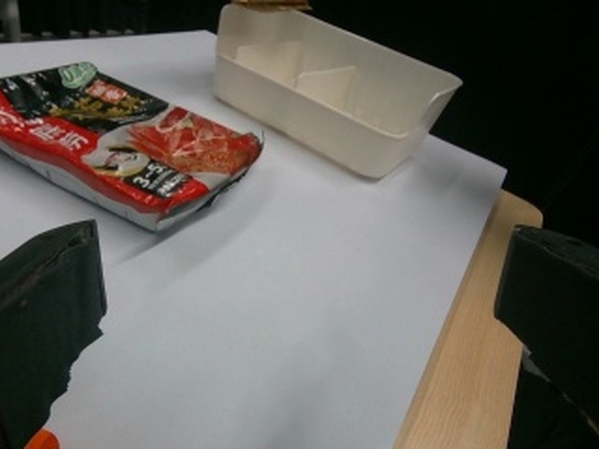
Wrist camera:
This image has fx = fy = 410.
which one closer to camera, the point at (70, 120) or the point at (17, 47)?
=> point at (70, 120)
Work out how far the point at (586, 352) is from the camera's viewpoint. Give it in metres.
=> 0.072
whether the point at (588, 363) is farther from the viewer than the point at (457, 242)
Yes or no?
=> No
